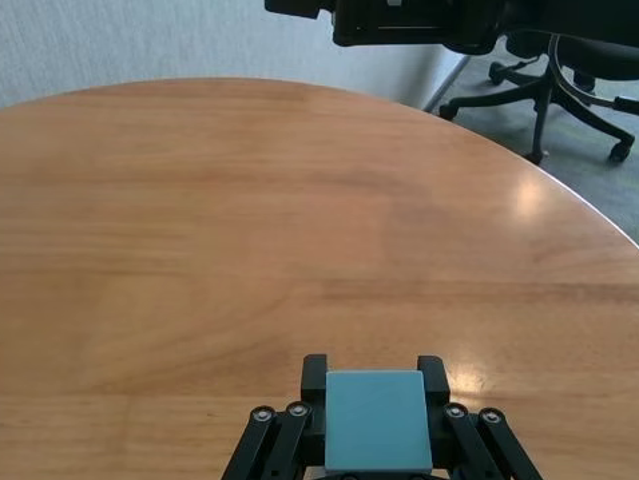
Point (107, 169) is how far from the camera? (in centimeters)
about 37.6 centimeters
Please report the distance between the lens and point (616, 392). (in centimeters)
about 26.1 centimeters
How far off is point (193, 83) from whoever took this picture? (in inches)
about 18.1 inches
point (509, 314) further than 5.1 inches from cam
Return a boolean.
true
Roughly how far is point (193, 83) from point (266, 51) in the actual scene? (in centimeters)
about 36.4 centimeters
